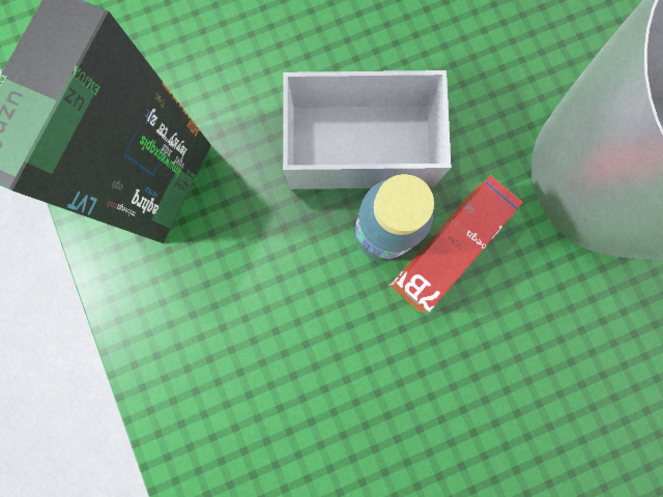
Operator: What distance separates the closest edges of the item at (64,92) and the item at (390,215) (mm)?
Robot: 123 millimetres
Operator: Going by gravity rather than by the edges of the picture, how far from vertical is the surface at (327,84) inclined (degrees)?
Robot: 0°
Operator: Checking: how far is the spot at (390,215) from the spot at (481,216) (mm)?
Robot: 89 millimetres
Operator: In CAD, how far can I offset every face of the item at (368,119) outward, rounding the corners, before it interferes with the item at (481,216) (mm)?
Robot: 23 millimetres
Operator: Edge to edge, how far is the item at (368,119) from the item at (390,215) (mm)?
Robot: 12 millimetres
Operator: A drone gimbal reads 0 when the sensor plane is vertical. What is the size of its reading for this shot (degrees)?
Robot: 83°
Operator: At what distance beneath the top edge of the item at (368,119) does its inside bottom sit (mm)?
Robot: 45 millimetres
